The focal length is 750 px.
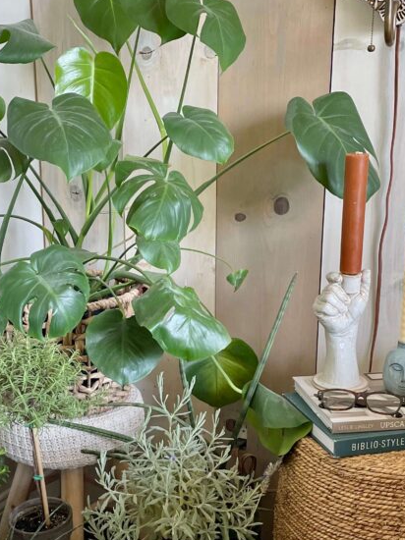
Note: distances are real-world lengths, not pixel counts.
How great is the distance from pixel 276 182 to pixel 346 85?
0.82 feet

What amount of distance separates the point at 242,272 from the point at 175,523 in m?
0.53

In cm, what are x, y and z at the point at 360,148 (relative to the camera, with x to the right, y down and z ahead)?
(30, -23, 147)

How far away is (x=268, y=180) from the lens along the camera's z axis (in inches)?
67.3

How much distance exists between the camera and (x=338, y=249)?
5.49ft

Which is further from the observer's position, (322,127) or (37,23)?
(37,23)

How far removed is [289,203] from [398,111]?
298 mm

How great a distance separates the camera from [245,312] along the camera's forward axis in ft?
5.90

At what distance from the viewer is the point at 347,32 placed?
1.59m

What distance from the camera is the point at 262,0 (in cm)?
166

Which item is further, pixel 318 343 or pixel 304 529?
pixel 318 343

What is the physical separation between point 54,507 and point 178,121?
796 mm

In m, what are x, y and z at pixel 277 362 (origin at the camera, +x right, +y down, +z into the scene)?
(0.18, 0.22, 1.76)

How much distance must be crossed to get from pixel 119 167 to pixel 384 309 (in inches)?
25.7

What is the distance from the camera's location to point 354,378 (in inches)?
56.9

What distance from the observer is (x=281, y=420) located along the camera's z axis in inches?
54.0

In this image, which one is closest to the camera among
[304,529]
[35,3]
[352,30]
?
[304,529]

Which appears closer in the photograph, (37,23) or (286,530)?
(286,530)

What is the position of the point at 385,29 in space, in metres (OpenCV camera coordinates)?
(0.35, -0.46, 1.47)

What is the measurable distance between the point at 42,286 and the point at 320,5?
86 centimetres

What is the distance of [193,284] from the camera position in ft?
6.08

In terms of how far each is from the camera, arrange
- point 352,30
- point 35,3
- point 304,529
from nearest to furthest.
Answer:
point 304,529 < point 352,30 < point 35,3

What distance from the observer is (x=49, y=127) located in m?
1.23
